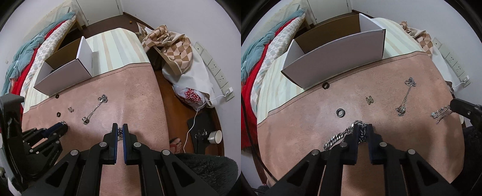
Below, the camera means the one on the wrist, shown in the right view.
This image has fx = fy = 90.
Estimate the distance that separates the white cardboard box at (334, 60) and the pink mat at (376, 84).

8.3 centimeters

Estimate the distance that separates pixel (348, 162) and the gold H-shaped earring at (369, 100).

10.0 centimeters

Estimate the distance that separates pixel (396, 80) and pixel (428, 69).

9.5 centimeters

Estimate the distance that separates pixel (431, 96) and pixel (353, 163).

16.8 centimeters

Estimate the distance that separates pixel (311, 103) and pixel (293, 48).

13.8 centimeters

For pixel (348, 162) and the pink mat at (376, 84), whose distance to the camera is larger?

The pink mat at (376, 84)

